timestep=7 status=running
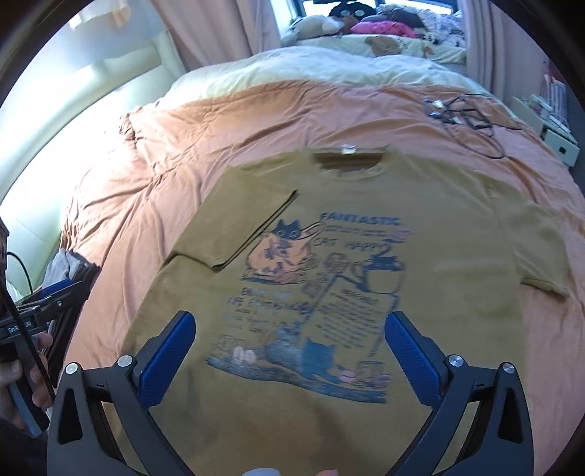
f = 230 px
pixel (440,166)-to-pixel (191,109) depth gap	36.9cm
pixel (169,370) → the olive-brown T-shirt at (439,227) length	36.0cm
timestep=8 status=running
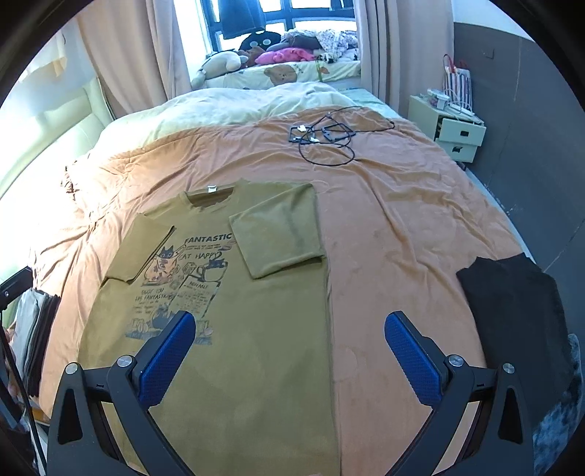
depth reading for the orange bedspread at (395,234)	45.6cm
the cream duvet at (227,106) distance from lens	97.5cm
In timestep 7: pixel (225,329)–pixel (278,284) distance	9.4cm
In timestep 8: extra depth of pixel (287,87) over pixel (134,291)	57.3cm
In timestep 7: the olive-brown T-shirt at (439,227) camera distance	29.6cm
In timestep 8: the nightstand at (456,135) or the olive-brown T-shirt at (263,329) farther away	The nightstand
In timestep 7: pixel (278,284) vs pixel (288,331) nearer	Pixel (288,331)
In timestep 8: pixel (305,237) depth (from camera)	48.6cm
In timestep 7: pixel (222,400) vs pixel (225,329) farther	Pixel (225,329)
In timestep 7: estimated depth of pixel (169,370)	7.6cm
